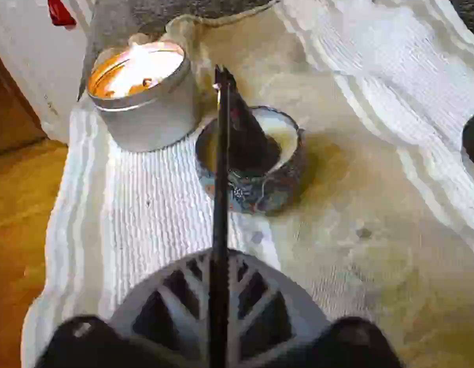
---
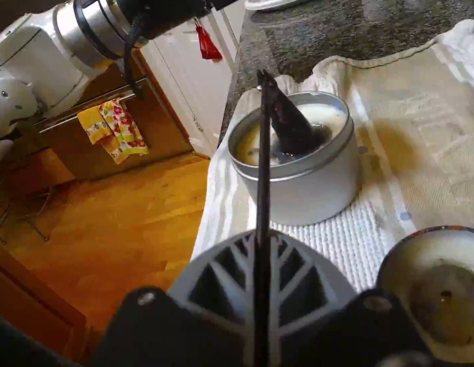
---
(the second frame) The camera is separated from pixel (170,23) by 27.6 cm.
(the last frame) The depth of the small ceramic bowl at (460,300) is 11.6 cm.
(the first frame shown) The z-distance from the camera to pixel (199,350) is 8.0 cm.
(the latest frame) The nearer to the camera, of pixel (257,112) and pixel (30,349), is pixel (257,112).
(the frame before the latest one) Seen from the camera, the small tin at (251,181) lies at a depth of 18.6 cm.
